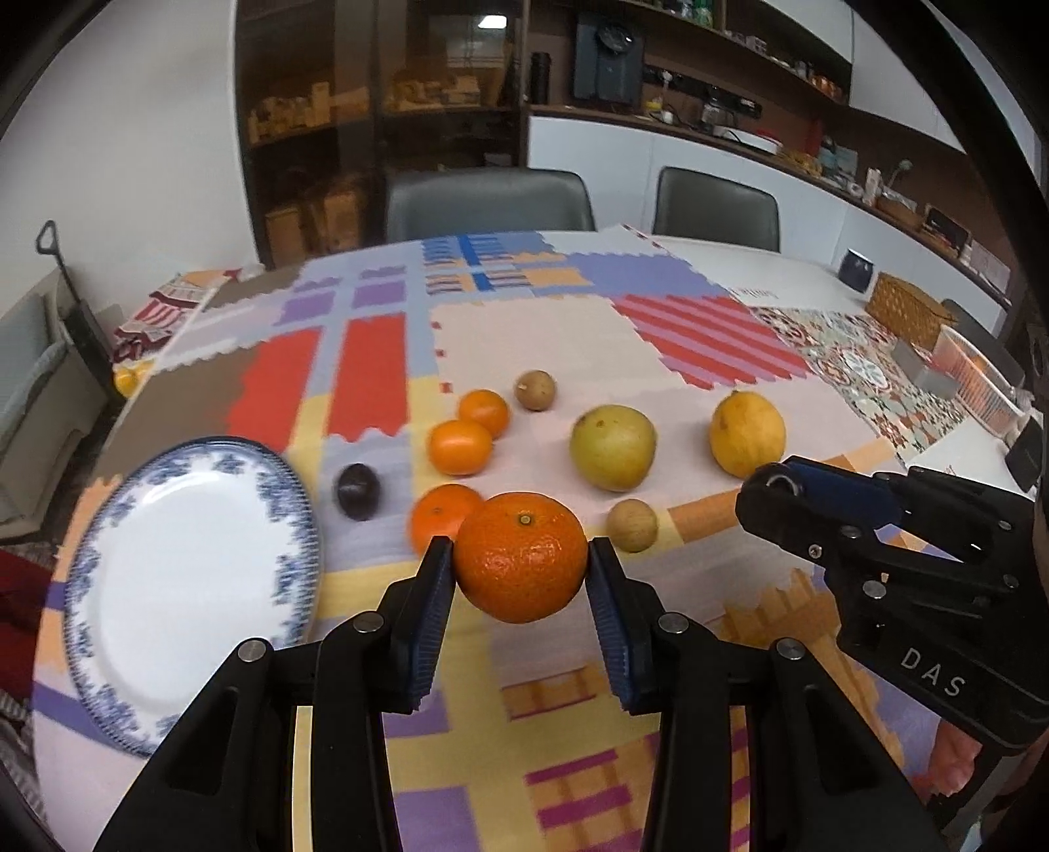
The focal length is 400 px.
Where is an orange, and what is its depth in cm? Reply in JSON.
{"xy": [518, 554], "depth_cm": 10.3}
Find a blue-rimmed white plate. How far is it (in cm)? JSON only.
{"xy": [202, 554], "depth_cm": 17.9}
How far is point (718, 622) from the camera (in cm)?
17.5
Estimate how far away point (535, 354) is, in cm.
33.6
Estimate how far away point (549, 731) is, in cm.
14.0
